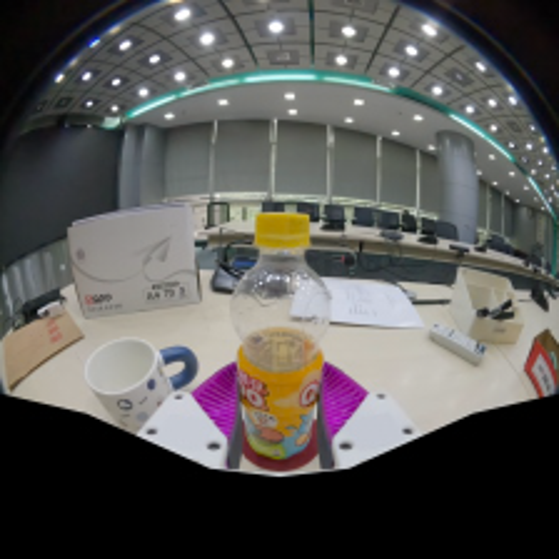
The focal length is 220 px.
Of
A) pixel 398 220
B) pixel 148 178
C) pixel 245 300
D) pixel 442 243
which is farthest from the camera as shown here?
pixel 398 220

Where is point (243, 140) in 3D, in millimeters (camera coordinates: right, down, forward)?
(-838, -3159, 4236)

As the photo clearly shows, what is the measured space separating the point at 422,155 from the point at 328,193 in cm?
334.6

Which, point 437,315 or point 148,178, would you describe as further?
point 148,178

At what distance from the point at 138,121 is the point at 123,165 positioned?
1.095 meters

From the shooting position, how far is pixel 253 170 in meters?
4.515

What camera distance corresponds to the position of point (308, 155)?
4.479 m

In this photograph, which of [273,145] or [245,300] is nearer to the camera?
[245,300]

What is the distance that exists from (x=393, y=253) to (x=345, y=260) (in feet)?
4.122

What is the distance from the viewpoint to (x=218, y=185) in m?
4.573

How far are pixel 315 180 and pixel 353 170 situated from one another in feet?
3.302

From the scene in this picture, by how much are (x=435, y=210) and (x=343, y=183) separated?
313.6cm

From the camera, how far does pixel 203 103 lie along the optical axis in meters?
2.874

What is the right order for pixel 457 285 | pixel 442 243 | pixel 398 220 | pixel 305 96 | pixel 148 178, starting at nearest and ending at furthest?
pixel 457 285
pixel 442 243
pixel 305 96
pixel 148 178
pixel 398 220

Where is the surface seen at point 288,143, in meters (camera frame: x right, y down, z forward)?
(0.194, -3.124, 4.347)

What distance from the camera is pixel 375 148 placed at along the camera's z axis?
4420 mm

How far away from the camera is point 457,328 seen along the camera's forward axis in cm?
36.0

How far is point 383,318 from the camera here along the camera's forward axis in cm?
41.4

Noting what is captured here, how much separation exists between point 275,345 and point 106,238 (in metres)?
0.435

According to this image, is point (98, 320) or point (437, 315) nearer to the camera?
point (98, 320)

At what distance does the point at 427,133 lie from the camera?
3077mm

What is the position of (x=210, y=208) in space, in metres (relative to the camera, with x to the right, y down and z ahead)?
(-1.533, -1.564, 4.515)

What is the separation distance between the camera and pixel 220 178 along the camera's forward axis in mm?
4516
